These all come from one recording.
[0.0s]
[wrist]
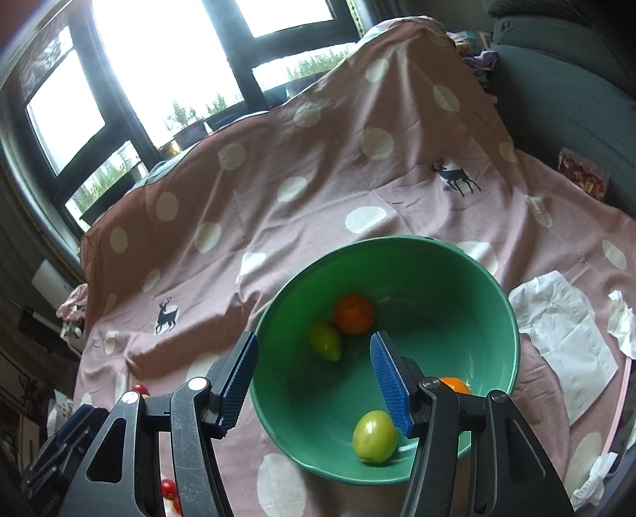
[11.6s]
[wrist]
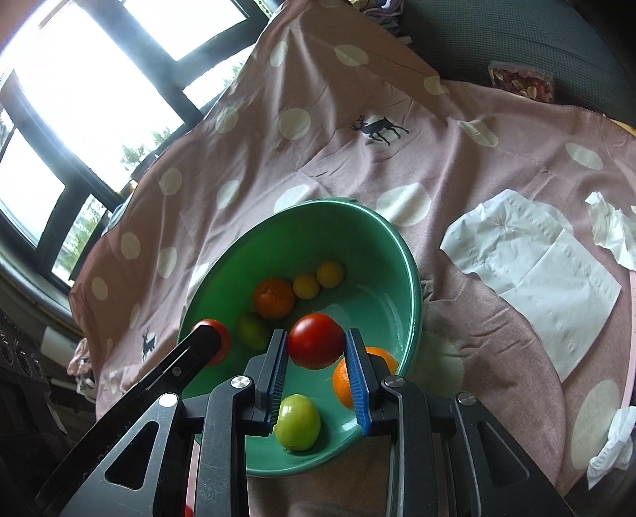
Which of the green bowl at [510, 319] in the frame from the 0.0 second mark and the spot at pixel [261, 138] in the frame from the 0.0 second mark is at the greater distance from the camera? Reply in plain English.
the spot at pixel [261, 138] in the frame from the 0.0 second mark

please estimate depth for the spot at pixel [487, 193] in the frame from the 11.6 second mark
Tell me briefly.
Around 8.1 inches.

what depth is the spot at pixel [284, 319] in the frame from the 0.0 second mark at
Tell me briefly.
Around 8.8 inches.

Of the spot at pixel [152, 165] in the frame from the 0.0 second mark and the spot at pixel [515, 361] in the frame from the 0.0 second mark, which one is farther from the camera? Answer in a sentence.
The spot at pixel [152, 165] in the frame from the 0.0 second mark is farther.

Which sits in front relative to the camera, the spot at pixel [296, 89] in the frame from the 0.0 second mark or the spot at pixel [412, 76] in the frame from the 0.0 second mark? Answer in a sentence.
The spot at pixel [412, 76] in the frame from the 0.0 second mark is the nearer one.

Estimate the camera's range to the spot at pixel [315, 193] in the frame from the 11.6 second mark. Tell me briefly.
Close to 12.9 inches.

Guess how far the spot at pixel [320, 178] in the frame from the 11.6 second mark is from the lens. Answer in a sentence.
It's about 14.1 inches away.

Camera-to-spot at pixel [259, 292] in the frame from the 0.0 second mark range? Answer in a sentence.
The spot at pixel [259, 292] in the frame from the 0.0 second mark sits about 11.7 inches away.

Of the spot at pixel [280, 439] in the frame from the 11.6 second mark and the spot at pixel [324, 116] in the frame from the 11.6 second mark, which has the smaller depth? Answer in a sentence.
The nearer one is the spot at pixel [280, 439] in the frame from the 11.6 second mark.

